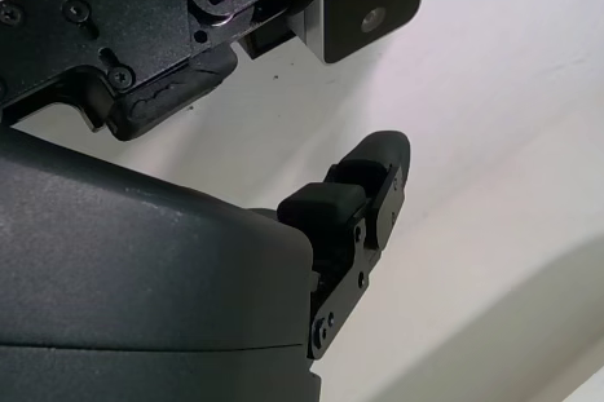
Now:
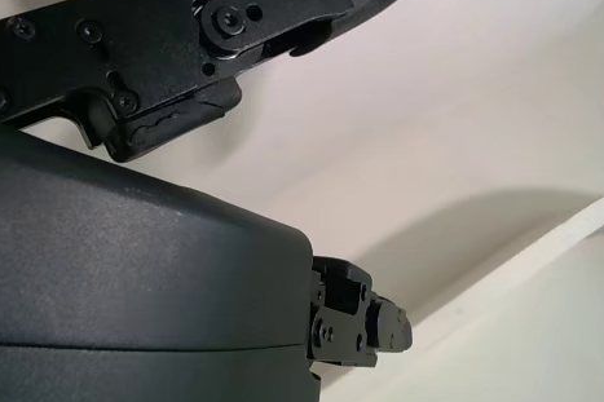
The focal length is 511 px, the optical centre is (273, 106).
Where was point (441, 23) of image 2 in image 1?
[546, 33]
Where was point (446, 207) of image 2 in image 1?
[573, 249]
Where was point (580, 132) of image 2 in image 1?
out of view
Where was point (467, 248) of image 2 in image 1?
out of view
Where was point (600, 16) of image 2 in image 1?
out of view
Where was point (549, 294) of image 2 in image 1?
out of view
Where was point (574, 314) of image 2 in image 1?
out of view
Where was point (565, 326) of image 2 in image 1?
out of view
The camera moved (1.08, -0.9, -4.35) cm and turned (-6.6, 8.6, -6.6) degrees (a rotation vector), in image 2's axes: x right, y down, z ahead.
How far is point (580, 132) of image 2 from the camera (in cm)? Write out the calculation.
In image 1: out of view, so can't triangulate
Depth by eye ≈ 100.8 cm
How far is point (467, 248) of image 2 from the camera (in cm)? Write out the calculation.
In image 1: out of view, so can't triangulate
Depth by eye ≈ 98.9 cm
